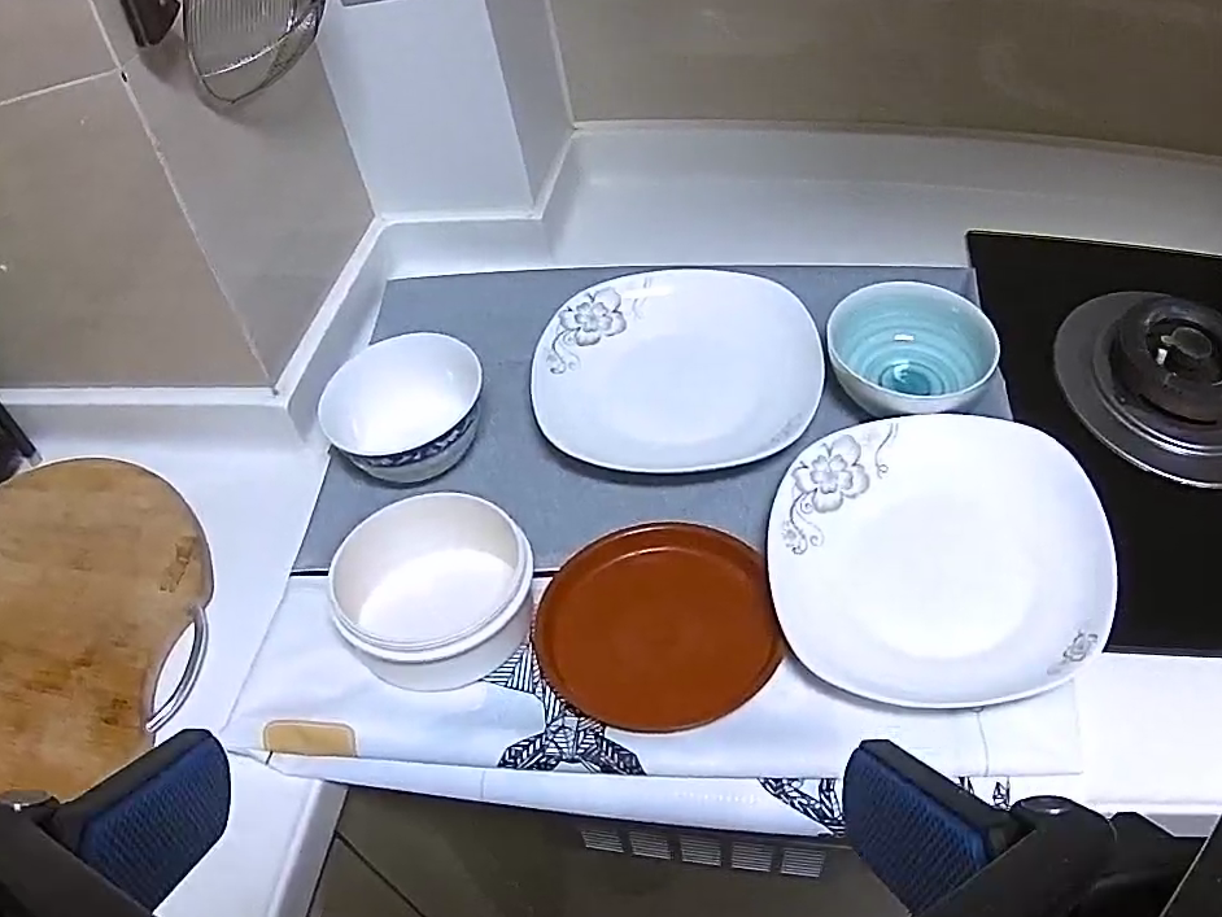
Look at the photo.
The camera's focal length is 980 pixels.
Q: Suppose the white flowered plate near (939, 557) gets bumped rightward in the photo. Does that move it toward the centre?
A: no
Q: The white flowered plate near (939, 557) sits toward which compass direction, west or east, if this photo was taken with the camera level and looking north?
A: east
